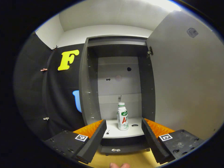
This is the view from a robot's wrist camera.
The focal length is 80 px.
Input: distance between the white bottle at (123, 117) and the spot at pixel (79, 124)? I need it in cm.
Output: 64.1 centimeters.
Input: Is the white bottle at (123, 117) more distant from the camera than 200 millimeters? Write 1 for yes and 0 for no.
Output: 1
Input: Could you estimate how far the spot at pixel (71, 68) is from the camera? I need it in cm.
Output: 77.4 centimeters.
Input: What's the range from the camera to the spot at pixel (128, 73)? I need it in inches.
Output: 24.1 inches.
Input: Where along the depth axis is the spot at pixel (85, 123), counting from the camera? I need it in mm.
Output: 297 millimeters.
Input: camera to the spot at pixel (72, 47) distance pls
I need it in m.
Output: 0.812 meters.
